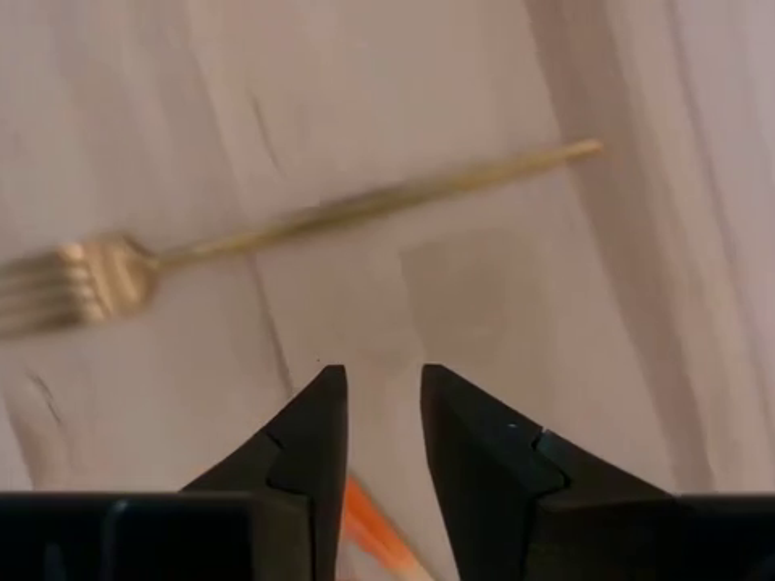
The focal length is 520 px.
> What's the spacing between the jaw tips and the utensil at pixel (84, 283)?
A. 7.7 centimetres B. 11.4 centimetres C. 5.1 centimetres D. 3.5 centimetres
B
